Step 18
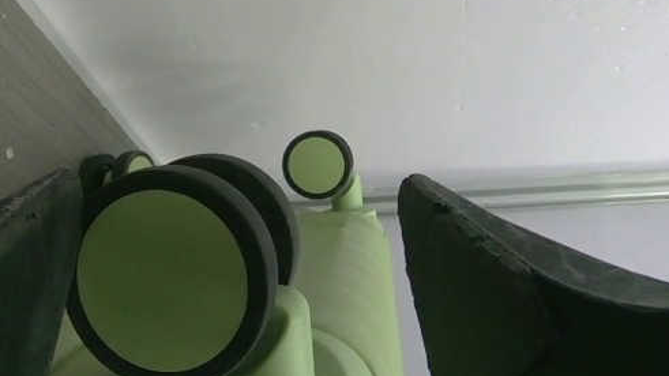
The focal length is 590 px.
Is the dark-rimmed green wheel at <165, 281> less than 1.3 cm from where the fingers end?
no

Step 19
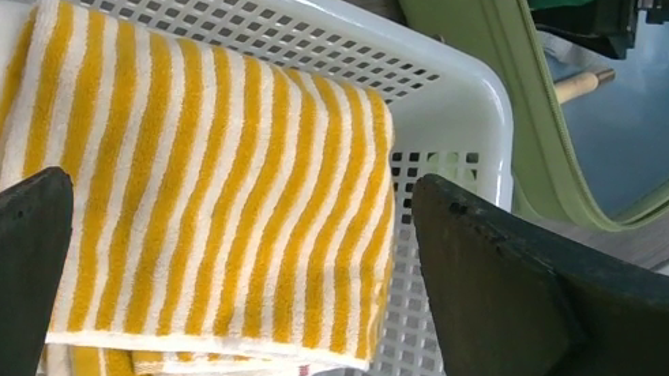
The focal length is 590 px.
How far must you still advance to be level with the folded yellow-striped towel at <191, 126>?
8.9 cm

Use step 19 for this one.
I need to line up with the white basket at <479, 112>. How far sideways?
14.1 cm to the right

